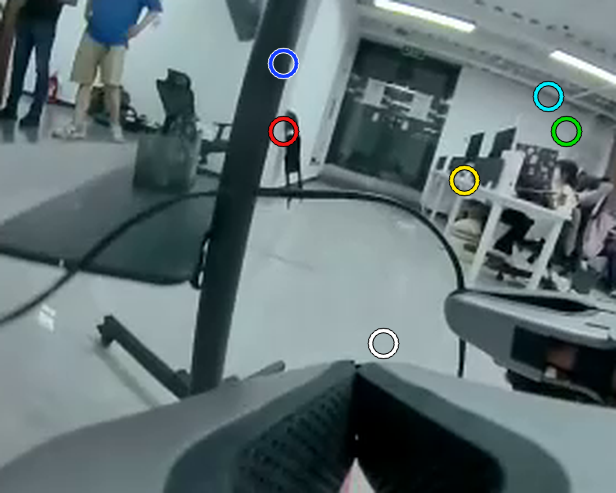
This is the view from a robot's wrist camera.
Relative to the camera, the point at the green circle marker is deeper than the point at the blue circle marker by 3.63 m.
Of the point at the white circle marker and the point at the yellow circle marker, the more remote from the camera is the point at the yellow circle marker.
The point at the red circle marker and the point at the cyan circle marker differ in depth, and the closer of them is the point at the red circle marker.
